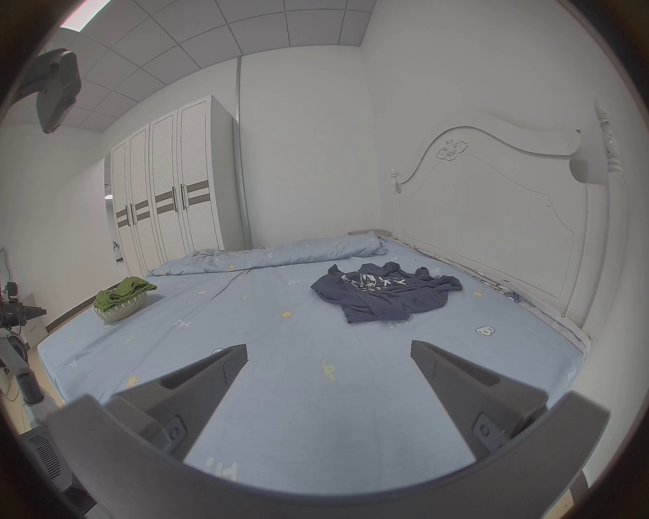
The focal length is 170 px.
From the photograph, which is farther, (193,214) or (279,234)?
(279,234)

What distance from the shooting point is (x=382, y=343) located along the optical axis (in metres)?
0.34

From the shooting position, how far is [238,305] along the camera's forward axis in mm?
547

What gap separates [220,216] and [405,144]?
1.64m

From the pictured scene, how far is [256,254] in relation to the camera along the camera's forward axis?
1.00m

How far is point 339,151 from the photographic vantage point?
1.74 m

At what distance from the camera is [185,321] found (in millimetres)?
450

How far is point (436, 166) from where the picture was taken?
76.4 centimetres

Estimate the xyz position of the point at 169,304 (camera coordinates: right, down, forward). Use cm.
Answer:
(-61.5, 17.8, 54.8)

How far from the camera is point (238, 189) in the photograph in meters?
1.77

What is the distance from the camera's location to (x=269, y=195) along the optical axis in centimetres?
183.5

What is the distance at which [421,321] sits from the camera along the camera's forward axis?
0.39 metres

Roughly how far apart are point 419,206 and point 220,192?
5.359 ft

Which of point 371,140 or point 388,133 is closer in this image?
point 388,133

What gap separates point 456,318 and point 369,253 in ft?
2.09

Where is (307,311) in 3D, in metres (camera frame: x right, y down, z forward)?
(-0.047, 0.150, 0.496)

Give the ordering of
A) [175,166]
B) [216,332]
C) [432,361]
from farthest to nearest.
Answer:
[175,166]
[216,332]
[432,361]

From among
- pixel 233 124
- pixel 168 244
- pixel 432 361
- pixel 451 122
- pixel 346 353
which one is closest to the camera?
pixel 432 361

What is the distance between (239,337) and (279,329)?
0.340 ft

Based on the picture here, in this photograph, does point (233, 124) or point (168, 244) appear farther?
point (233, 124)

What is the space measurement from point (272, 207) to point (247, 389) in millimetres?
1870

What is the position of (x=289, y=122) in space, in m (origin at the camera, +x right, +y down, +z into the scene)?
(-0.376, -1.515, 1.611)

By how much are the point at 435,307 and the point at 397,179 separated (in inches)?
46.28
